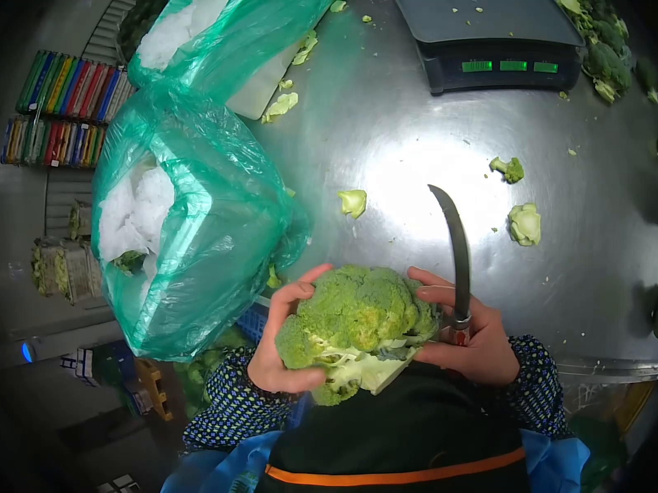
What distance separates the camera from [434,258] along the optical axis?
0.409 m

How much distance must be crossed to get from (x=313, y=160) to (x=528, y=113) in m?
0.455

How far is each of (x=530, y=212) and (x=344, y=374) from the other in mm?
369

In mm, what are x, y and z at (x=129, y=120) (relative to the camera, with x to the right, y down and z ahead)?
(-490, -315, 420)

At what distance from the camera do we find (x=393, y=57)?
1.326 ft

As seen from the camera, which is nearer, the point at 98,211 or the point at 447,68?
the point at 447,68

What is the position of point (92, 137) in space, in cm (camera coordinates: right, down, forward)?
(-243.7, -114.5, 155.6)

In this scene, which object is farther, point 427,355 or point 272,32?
point 272,32

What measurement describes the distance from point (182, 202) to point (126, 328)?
32.8cm

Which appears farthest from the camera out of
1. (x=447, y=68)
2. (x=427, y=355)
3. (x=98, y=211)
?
(x=98, y=211)

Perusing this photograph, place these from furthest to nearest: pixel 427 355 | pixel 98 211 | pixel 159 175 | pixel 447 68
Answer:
pixel 98 211 > pixel 159 175 > pixel 447 68 > pixel 427 355

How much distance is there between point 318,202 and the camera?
0.498 m

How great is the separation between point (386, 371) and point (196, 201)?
312mm

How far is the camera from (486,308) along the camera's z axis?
0.183m

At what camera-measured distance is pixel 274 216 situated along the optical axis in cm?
45.0

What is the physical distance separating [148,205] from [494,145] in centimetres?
63.5

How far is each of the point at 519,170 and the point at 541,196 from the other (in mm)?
73

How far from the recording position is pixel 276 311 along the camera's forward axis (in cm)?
22.7

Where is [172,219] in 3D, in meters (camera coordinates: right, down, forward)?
(-0.234, -0.041, 0.325)

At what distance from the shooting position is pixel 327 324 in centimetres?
17.7

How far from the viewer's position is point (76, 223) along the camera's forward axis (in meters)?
1.999

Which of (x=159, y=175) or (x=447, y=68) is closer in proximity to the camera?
(x=447, y=68)

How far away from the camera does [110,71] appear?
53.07 inches
